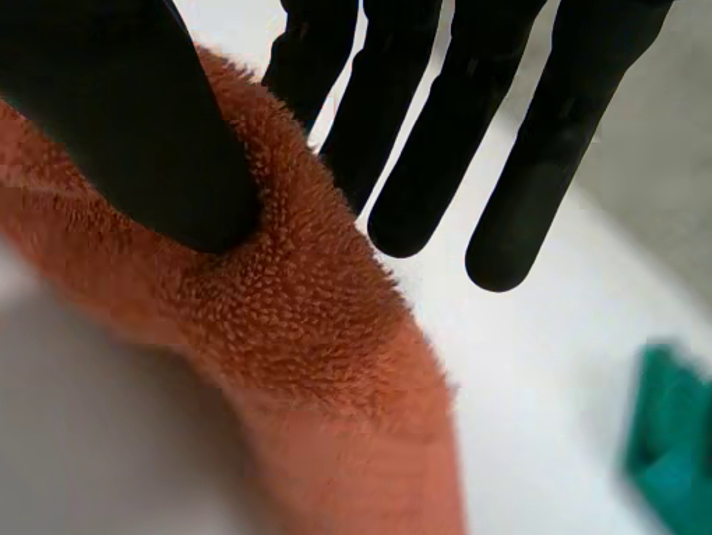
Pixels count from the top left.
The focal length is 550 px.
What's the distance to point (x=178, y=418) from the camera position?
Approximately 14.6 cm.
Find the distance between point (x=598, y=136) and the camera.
58.6 cm, roughly.
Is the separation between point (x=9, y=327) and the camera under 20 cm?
yes
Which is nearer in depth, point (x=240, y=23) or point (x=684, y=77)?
Point (x=240, y=23) is closest.
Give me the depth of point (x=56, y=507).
About 11.9 cm.
